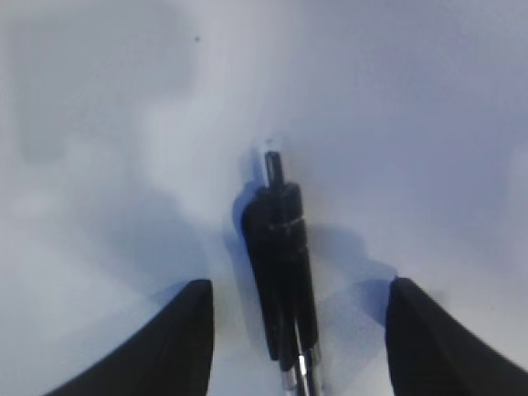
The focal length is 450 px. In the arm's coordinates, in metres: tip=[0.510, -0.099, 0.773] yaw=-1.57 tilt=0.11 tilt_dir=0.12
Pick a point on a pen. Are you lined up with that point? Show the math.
Pen: at (284, 281)
Going straight down, the gripper lands at: (301, 310)
Gap right in the image: about -0.005 m
Gap up in the image: about 0.011 m
Image right, in the arm's axes = (cos(yaw), sin(yaw)) = (cos(-1.57), sin(-1.57)) = (0.001, -1.000)
Image up, in the arm's axes = (-sin(yaw), cos(yaw)) = (1.000, 0.001)
Move = gap right * image right + gap up * image up = -0.005 * (0.001, -1.000) + 0.011 * (1.000, 0.001) = (0.011, 0.005) m
New position = tip + move = (0.510, -0.099) + (0.011, 0.005) = (0.521, -0.094) m
Length of the move = sqrt(0.011^2 + 0.005^2) = 0.012 m
Lined up (within 0.02 m)? 0.012 < 0.02, so yes
